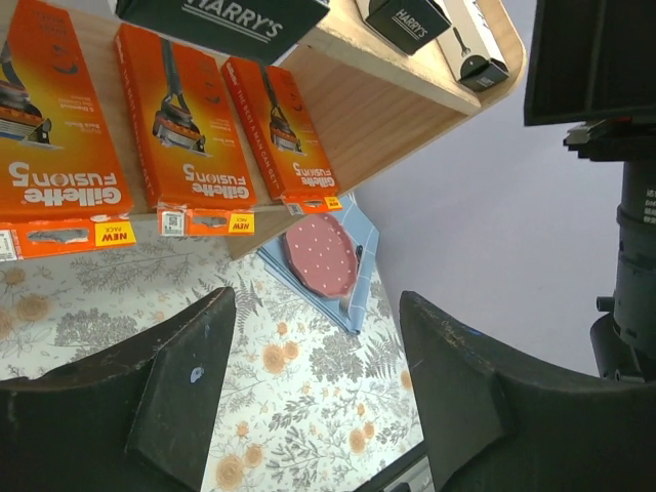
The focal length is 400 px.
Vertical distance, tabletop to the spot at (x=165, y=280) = 0.0 cm
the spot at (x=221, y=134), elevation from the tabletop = 23.8 cm
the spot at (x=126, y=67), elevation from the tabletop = 23.1 cm
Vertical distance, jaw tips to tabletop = 40.5 cm
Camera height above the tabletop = 50.4 cm
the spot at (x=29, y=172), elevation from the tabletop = 23.8 cm
